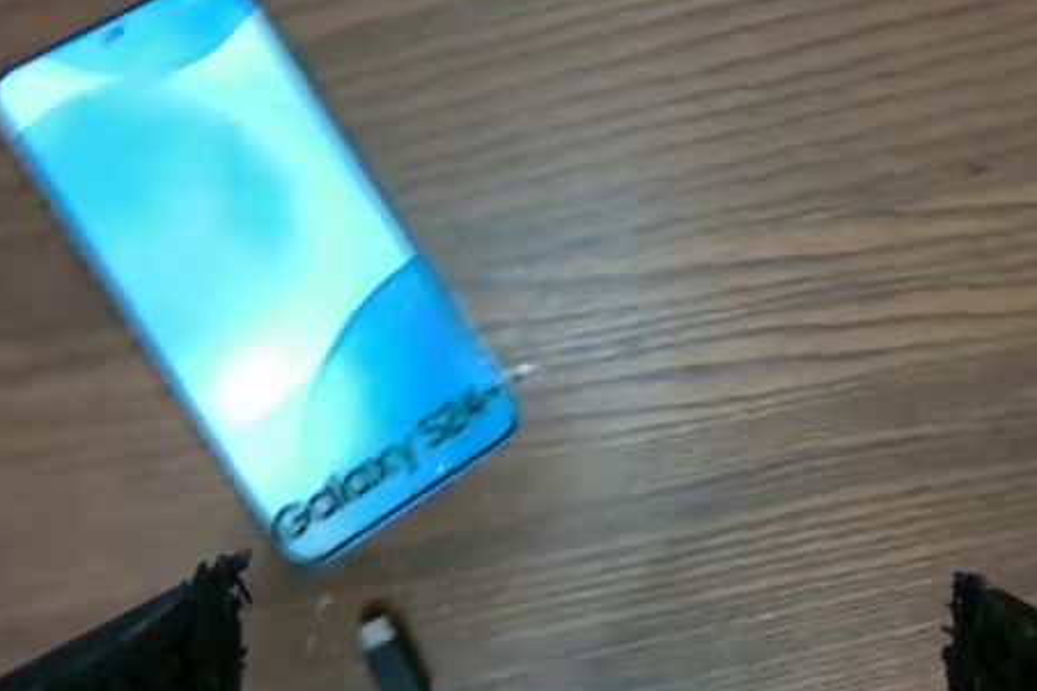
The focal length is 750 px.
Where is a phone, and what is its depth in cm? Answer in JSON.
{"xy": [246, 265], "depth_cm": 20.3}
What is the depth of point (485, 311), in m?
0.220
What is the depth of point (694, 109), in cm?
23.6
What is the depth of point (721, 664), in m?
0.221
